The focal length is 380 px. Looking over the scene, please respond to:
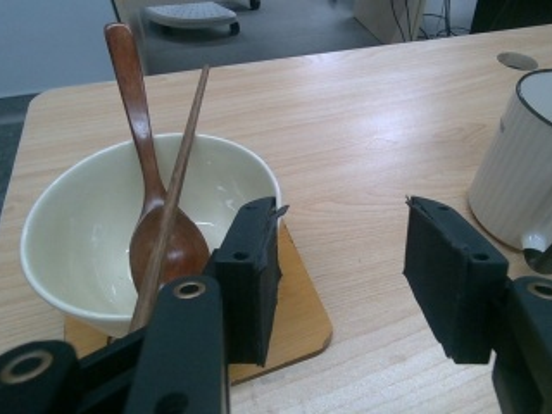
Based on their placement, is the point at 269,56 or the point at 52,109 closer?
the point at 52,109

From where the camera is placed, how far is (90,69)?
4.540 ft

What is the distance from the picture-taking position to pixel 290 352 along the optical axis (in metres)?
0.203

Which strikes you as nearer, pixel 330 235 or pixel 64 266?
pixel 64 266

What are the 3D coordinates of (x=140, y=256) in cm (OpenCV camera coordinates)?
(-7.1, 2.6, 20.3)

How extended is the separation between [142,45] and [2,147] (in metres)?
0.689

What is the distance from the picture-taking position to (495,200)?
0.238 metres

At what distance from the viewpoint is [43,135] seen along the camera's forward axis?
13.63 inches

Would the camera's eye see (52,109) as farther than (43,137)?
Yes

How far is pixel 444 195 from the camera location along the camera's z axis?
286 millimetres

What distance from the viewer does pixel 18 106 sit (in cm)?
139.5

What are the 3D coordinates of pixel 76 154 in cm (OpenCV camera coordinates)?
(-16.7, -4.4, 32.8)

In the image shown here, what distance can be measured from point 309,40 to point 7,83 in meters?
1.245

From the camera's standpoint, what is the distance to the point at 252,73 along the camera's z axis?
16.61 inches

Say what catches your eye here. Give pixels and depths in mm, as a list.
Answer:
- cream bowl (94, 233): 218 mm
- small wooden coaster (304, 318): 215 mm
- brown spoon (149, 188): 214 mm

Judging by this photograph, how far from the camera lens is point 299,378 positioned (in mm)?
197

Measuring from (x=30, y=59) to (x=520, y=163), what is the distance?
1.534 metres

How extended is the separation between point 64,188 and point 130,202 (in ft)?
0.122
